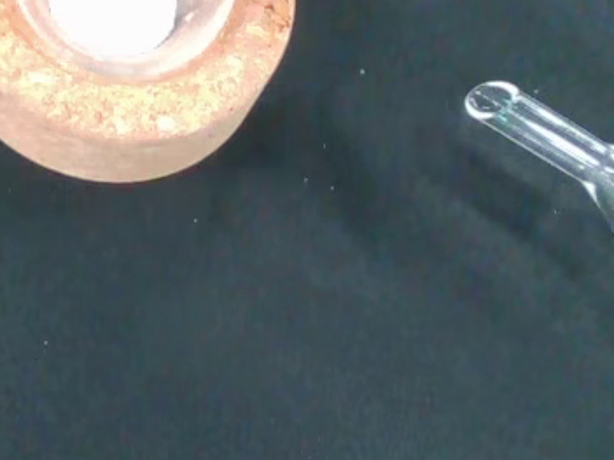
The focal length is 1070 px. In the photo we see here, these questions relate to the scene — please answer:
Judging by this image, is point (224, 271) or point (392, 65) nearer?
point (224, 271)

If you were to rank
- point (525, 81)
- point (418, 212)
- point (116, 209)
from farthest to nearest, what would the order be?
point (525, 81) → point (418, 212) → point (116, 209)

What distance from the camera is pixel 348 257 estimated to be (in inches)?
10.38

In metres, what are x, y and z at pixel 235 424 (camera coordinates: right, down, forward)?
(-0.016, 0.045, 0.243)

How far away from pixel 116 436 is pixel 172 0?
0.10 meters

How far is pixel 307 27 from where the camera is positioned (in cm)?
27.8

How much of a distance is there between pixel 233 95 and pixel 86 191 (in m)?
0.04

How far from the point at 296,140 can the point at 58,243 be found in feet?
0.21

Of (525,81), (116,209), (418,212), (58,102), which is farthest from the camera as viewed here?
(525,81)

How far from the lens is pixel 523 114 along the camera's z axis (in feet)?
0.92

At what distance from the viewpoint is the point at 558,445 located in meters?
0.27

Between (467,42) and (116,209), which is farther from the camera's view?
(467,42)

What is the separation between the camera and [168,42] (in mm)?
235

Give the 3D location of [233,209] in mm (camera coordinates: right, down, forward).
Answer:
(-18, -5, 258)

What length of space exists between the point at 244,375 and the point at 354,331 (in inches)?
1.18

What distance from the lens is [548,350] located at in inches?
10.77

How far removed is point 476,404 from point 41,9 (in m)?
0.14

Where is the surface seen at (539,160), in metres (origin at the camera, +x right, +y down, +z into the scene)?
(0.061, -0.018, 0.288)

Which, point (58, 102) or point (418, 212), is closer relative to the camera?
point (58, 102)

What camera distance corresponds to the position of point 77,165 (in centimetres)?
24.1

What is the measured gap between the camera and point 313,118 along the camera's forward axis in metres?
0.27

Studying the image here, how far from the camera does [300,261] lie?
0.851ft

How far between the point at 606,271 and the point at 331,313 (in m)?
0.08
